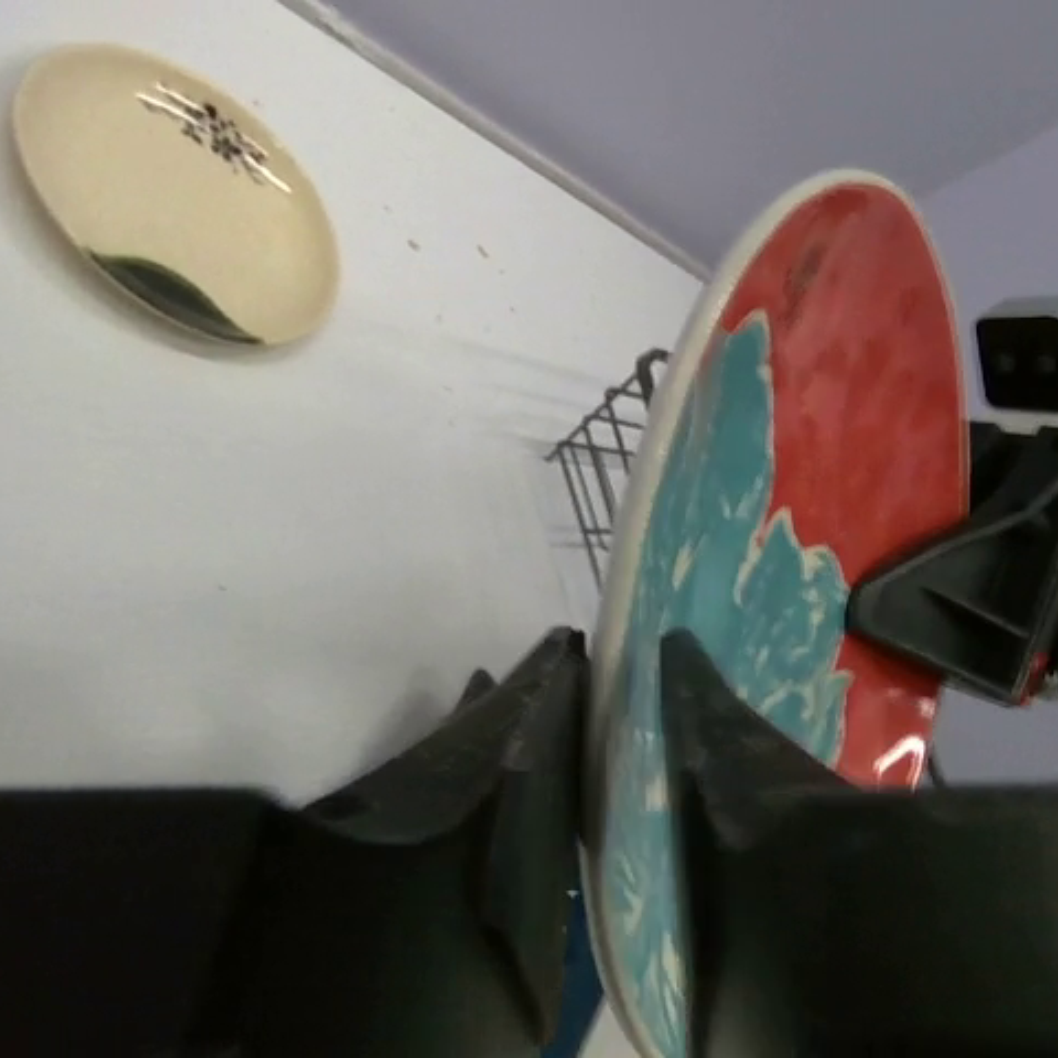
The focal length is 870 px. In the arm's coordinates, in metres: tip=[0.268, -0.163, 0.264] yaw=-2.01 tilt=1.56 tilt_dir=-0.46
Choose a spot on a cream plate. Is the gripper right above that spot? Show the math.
Cream plate: at (153, 170)
Going straight down, the gripper lands at: (17, 886)
Gap right in the picture ≈ -0.074 m (measured parallel to the ground, though from here the point appears right of the landing spot)
Gap up in the picture ≈ 0.304 m
Picture right, in the arm's axes = (cos(yaw), sin(yaw)) = (cos(-2.01), sin(-2.01)) = (-0.425, -0.905)
Picture up, in the arm's axes = (-sin(yaw), cos(yaw)) = (0.905, -0.425)
Move = gap right × picture right + gap up × picture up = -0.074 × (-0.425, -0.905) + 0.304 × (0.905, -0.425) = (0.307, -0.062) m
Goal = tip + move = (0.268, -0.163) + (0.307, -0.062) = (0.575, -0.225) m
Length of the move = √(0.307² + (-0.062)²) = 0.313 m
Lined up (within 0.02 m)? 0.313 ≥ 0.02, so no
